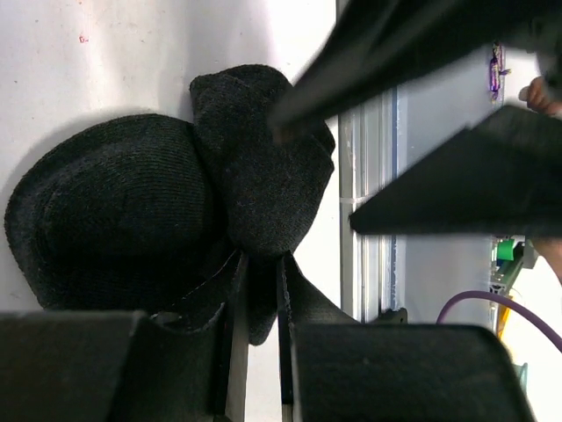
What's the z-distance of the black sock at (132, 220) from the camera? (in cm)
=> Approx. 10.9 cm
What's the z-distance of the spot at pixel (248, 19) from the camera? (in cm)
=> Approx. 16.5 cm
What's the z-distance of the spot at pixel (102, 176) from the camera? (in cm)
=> Approx. 10.2 cm
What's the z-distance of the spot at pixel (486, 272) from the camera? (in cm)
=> Approx. 60.2 cm
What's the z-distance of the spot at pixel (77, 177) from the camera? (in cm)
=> Approx. 9.8 cm
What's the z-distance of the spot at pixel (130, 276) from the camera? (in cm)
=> Approx. 11.5 cm
